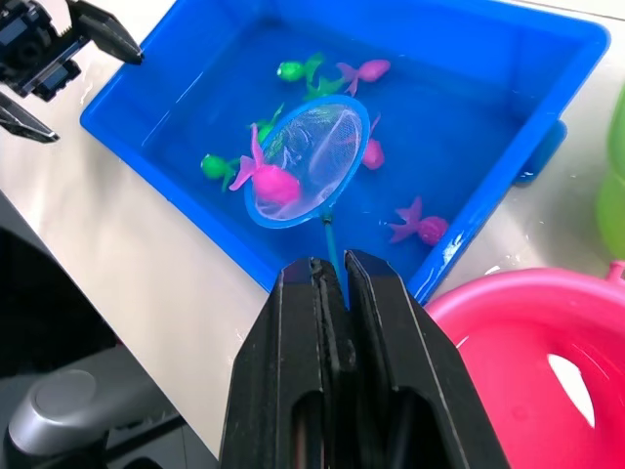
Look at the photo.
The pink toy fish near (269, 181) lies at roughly 21 cm from the camera.
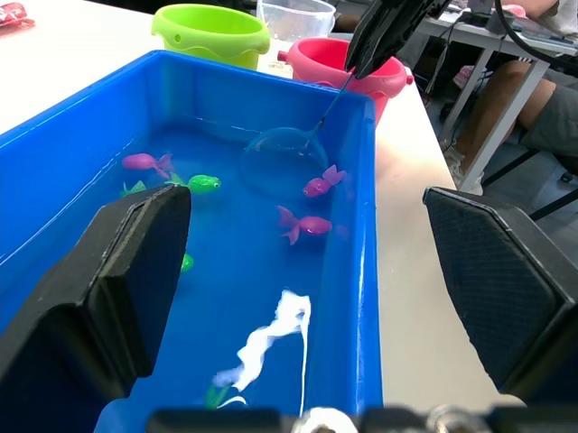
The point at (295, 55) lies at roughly 32 cm from the camera.
